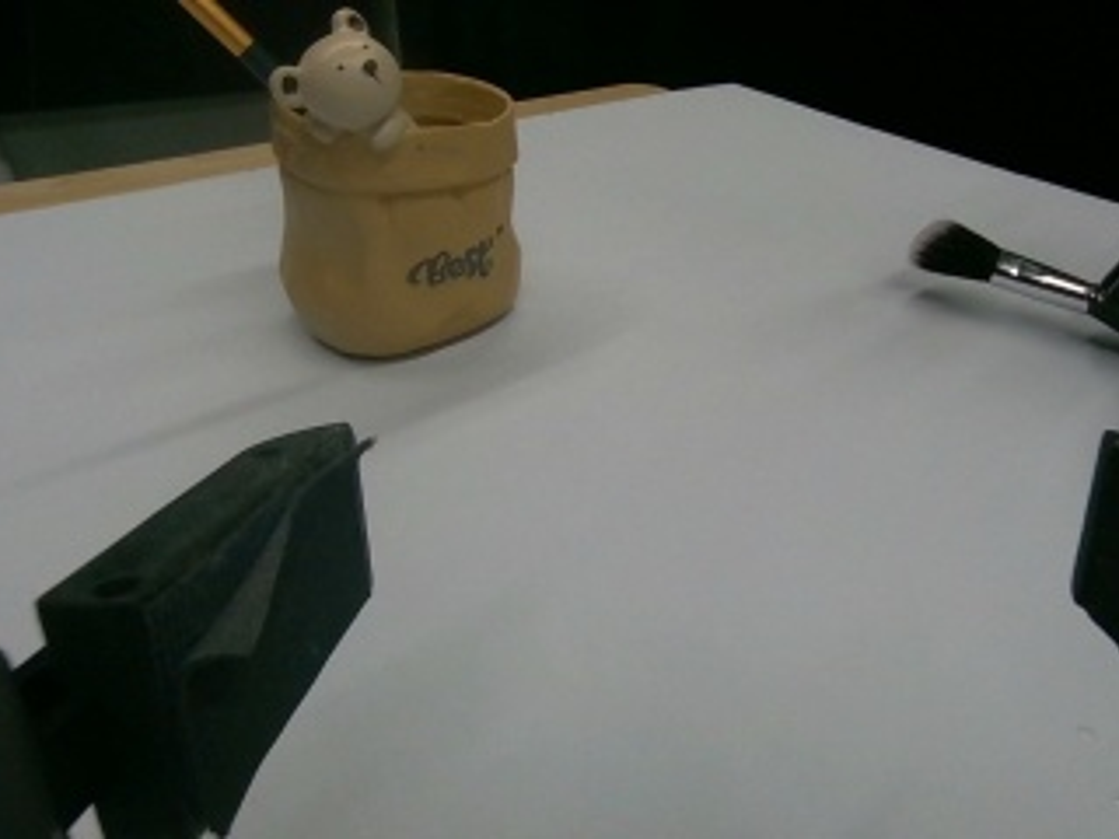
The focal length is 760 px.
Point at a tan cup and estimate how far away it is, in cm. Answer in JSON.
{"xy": [393, 211], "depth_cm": 23.2}
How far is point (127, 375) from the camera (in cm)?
24.5
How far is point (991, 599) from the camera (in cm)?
20.1
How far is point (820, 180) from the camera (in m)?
0.457
